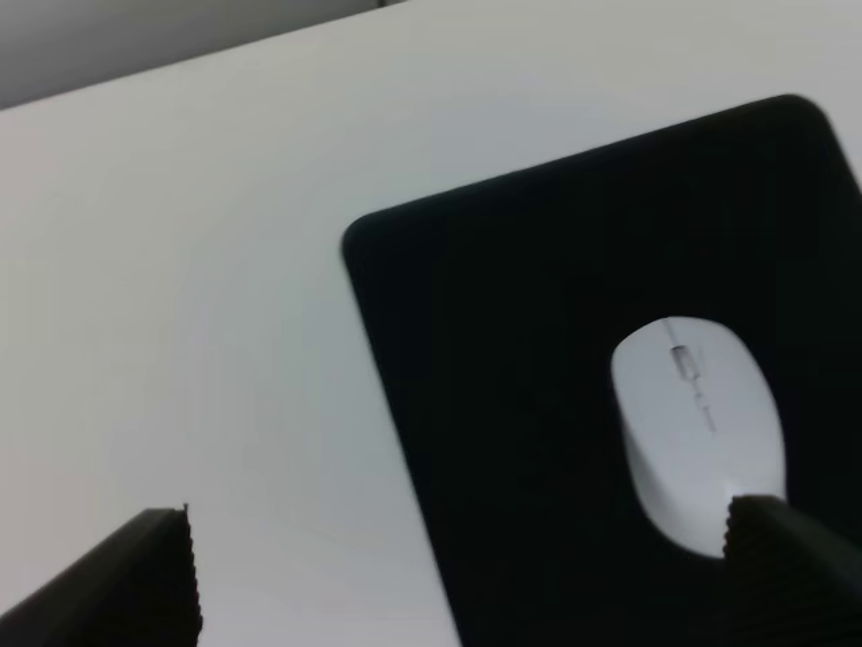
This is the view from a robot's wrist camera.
Prompt: Given the gripper's current pointing direction, how far ahead of the fingertips is the mouse at 698,429? I need it in centimeters. Number only.
Response: 16

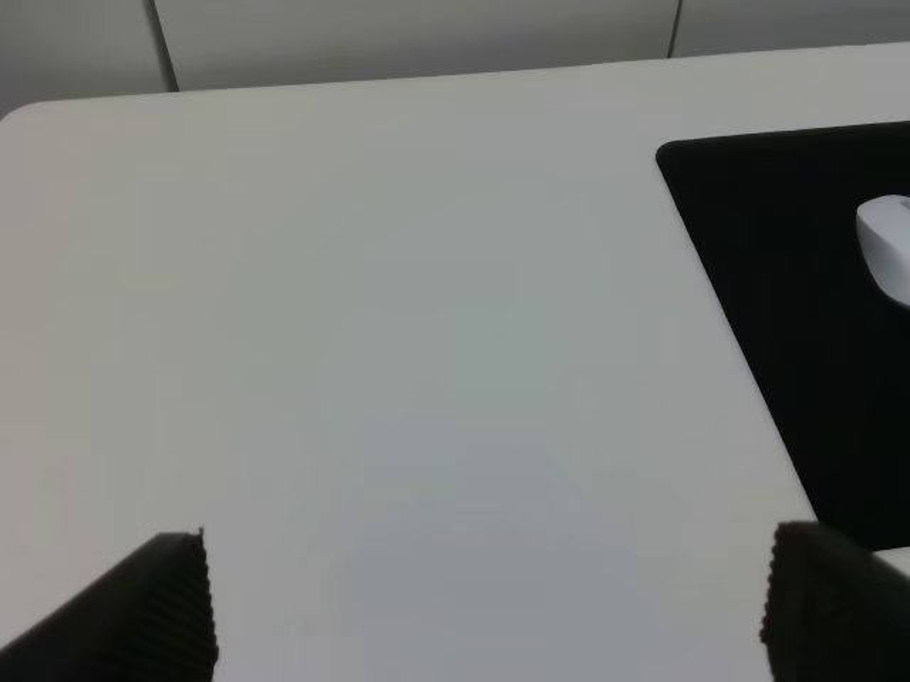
Prompt: Given the gripper's current pointing direction, how far ahead of the fingertips is the mouse at 885,246? I need it in centimeters. Number only.
Response: 36

